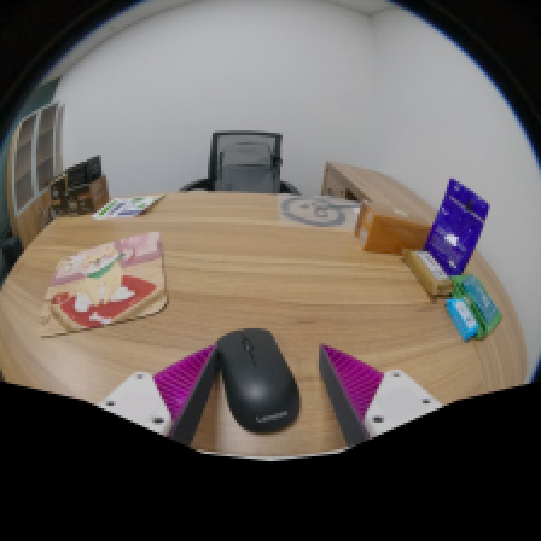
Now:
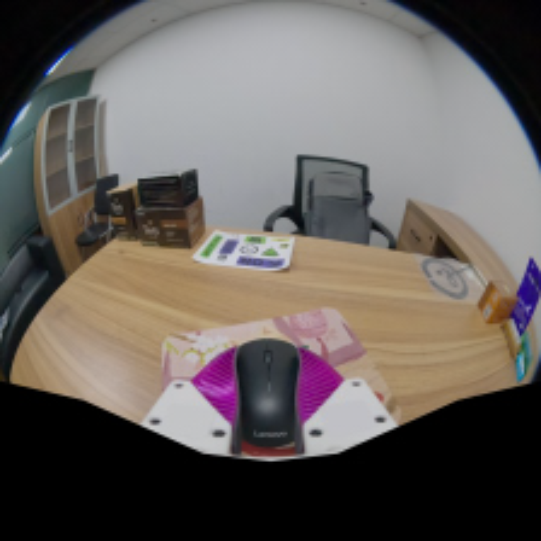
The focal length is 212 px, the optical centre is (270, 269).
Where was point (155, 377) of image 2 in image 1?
[49, 282]
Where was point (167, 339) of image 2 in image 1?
[61, 261]
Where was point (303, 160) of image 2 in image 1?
[218, 136]
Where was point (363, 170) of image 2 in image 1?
[276, 138]
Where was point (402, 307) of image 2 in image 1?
[225, 228]
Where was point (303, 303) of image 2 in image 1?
[140, 231]
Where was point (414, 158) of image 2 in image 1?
[341, 126]
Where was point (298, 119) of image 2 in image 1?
[223, 101]
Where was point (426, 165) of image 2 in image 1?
[355, 132]
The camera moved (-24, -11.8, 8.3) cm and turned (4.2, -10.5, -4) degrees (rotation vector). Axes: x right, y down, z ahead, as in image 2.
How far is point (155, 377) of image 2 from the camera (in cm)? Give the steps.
Same point in image 1: (49, 282)
Lens distortion: too large to triangulate
Depth ≈ 20.7 cm
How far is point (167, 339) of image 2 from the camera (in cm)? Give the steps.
Same point in image 1: (61, 261)
Lens distortion: too large to triangulate
Depth ≈ 25.6 cm
